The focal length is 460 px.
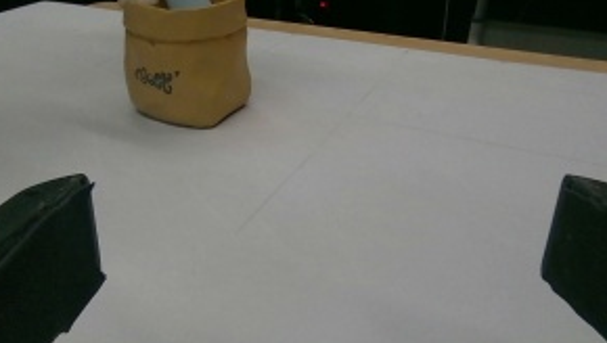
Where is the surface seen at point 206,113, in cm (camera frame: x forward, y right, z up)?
(29.0, -6.3, 3.7)

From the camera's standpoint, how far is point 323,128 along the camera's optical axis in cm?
29.7

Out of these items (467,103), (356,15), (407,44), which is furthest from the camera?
(356,15)

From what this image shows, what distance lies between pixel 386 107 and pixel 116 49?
0.277 metres

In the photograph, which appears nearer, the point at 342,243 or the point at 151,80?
the point at 342,243

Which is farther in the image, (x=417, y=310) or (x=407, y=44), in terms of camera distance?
(x=407, y=44)

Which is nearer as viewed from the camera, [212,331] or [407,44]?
[212,331]

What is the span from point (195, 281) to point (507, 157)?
187mm

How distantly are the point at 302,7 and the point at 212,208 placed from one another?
1.907m

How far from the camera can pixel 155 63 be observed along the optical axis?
276 mm

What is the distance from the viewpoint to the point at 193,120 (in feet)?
0.957

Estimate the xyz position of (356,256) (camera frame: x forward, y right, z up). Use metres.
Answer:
(0.199, 0.023, -0.037)

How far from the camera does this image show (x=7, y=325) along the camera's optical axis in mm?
61

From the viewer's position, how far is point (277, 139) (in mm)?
285

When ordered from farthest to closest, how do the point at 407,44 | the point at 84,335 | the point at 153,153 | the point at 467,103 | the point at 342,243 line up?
the point at 407,44, the point at 467,103, the point at 153,153, the point at 342,243, the point at 84,335

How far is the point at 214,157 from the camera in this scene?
0.878 ft

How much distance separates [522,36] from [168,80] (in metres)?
1.589

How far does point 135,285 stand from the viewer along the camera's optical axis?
0.601ft

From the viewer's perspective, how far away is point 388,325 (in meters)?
0.168

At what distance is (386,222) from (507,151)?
0.103 metres

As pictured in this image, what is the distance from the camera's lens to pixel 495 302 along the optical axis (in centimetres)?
17.7

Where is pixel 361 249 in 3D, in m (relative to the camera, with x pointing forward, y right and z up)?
(0.202, 0.025, -0.035)

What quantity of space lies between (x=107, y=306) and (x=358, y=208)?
122mm
